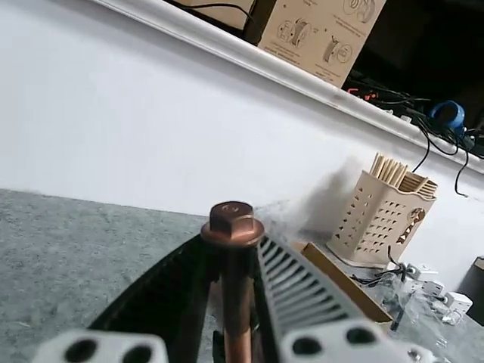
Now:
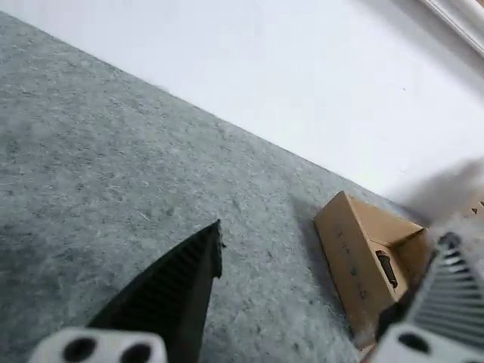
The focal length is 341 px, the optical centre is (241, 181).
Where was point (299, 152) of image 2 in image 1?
[190, 210]
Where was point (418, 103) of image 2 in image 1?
[273, 141]
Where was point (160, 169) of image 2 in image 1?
[38, 272]
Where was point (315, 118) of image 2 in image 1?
[193, 177]
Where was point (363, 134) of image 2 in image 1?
[239, 179]
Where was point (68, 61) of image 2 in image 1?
out of view
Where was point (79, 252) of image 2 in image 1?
out of view
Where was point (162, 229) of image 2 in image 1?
[47, 330]
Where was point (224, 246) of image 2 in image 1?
hidden
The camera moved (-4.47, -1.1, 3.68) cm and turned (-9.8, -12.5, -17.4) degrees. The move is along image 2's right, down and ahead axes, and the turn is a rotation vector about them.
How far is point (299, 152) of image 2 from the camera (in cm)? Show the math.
In image 1: (190, 210)
Lens distortion: small
Without the rotation = (190, 210) rotated by (9.8, 12.5, 17.4) degrees = (266, 147)
Parallax in x = 266 - 299 = -33 px
Pixels from centre = 266 - 241 = 25 px
Depth = (focal length * move right - pixels from centre * move ahead) / parallax = (341 * (-4.47) - 25 * 3.68) / (-33) = (-1524.27 - 92) / (-33) = -1616.27 / (-33) = 49.0 cm
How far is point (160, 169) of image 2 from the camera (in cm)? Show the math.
In image 1: (38, 272)
Lens distortion: small
Without the rotation = (38, 272) rotated by (9.8, 12.5, 17.4) degrees = (123, 160)
Parallax in x = 123 - 160 = -37 px
Pixels from centre = 123 - 241 = -118 px
Depth = (focal length * move right - pixels from centre * move ahead) / parallax = (341 * (-4.47) - (-118) * 3.68) / (-37) = (-1524.27 - (-434.24)) / (-37) = -1090.03 / (-37) = 29.5 cm
